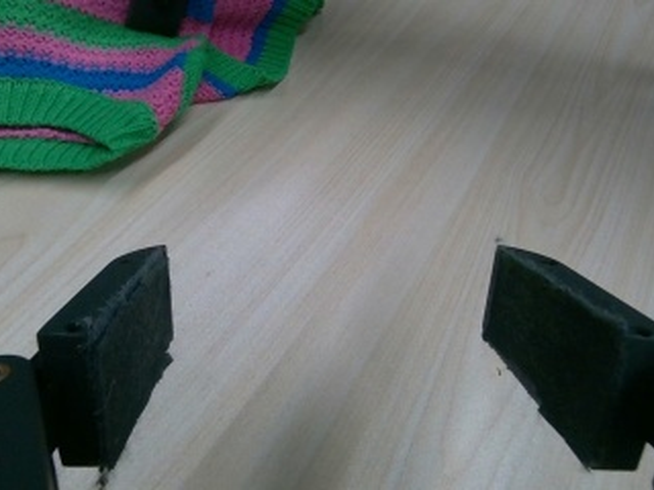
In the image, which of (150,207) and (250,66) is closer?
(150,207)

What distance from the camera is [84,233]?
0.159 meters

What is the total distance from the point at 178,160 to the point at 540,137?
180 mm

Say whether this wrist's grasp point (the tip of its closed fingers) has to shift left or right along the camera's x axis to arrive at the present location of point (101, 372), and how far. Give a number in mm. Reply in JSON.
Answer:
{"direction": "left", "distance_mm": 33}

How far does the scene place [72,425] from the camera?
0.207 feet

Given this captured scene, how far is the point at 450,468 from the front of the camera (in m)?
0.136

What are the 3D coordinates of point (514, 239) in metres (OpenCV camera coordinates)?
(0.078, -0.002, 0.192)

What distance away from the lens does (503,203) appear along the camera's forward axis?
20.4cm

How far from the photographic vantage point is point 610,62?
289 millimetres

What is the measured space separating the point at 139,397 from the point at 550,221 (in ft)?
0.607

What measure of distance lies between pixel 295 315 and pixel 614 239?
14.5 cm

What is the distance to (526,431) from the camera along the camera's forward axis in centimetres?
14.6

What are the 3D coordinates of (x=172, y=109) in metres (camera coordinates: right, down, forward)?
(-0.066, -0.058, 0.184)

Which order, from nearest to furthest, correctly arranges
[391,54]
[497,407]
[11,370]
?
1. [11,370]
2. [497,407]
3. [391,54]

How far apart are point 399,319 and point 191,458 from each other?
83 millimetres

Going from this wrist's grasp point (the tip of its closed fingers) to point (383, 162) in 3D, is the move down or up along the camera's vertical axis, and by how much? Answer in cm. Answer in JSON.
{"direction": "up", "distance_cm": 4.6}

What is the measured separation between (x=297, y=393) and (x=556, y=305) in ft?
0.286

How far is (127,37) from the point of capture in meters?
0.199

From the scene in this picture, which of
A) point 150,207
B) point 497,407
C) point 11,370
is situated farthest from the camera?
point 150,207

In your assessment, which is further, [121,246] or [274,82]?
[274,82]

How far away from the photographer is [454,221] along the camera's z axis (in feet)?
0.633

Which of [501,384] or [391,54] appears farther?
[391,54]

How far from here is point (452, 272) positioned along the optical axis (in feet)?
0.583

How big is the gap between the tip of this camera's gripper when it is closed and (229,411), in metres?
0.056

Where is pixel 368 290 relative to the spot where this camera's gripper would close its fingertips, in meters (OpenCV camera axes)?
(0.015, 0.009, 0.053)

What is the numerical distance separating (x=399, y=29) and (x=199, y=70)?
13.6 centimetres

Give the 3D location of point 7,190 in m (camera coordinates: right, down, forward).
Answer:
(-0.126, -0.021, 0.164)
